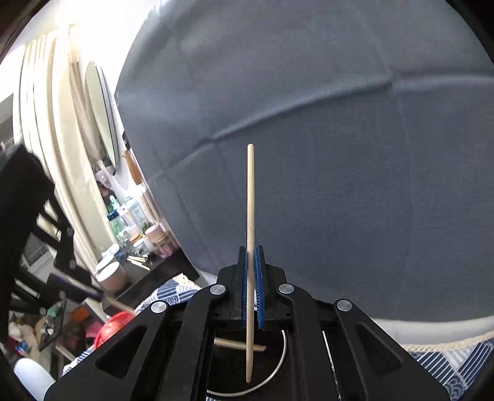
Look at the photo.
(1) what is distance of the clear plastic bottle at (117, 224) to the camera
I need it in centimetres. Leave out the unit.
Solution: 82.3
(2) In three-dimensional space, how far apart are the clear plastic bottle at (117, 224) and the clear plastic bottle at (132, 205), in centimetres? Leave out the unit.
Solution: 33.0
